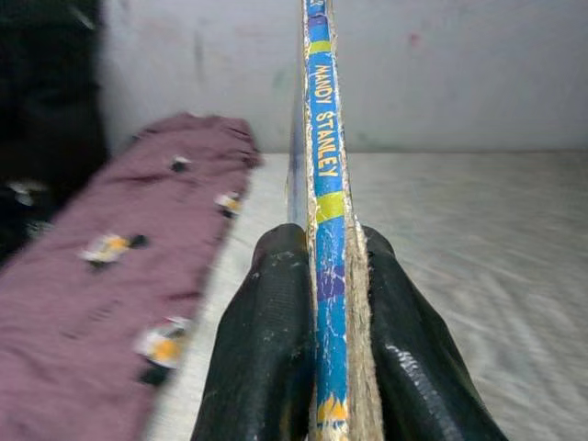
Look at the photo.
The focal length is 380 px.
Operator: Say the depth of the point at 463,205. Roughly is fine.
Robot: I'd estimate 99 cm.
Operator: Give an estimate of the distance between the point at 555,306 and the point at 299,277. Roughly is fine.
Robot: That's roughly 75 cm.
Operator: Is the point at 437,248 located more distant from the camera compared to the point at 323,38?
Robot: yes
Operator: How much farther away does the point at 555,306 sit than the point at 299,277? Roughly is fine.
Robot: Close to 58 cm.
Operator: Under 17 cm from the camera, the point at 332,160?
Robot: yes
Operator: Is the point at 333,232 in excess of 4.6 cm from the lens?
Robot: yes
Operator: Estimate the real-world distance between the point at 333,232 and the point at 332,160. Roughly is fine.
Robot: Roughly 2 cm.
